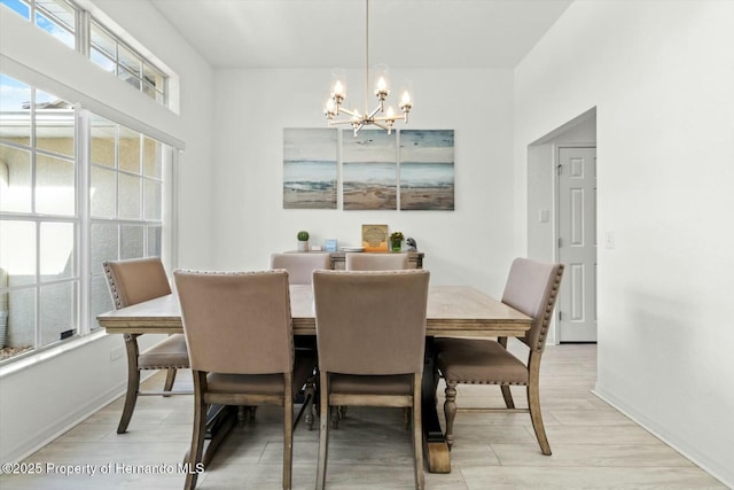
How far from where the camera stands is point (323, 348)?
1.45m

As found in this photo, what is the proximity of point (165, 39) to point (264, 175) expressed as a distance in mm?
1448

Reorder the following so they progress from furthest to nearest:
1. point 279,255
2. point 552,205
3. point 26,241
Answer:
point 552,205
point 279,255
point 26,241

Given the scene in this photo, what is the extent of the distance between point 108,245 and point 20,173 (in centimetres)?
75

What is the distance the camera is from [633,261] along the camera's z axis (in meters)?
2.16

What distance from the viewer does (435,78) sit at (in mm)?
3918

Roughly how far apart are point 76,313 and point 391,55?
338 centimetres

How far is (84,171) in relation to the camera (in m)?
2.21

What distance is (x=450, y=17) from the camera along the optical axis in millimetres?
2963

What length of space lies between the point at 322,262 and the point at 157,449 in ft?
4.89

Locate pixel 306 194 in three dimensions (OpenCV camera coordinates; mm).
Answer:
(-656, -549, 3912)

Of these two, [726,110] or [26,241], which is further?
[26,241]

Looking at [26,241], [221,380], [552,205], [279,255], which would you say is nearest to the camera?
[221,380]

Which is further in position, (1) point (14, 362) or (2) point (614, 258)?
(2) point (614, 258)

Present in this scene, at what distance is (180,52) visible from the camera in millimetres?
3236

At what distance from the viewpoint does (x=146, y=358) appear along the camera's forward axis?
1.89m

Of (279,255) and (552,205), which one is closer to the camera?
(279,255)

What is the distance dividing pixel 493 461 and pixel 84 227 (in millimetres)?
2666

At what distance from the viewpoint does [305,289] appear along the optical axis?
7.64 ft

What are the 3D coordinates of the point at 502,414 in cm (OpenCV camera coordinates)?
(82, 103, 218)

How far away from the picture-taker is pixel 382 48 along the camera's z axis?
345 cm

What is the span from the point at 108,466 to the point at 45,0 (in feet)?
8.20

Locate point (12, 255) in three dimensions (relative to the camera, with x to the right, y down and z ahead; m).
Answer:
(-1.78, 0.05, 1.81)
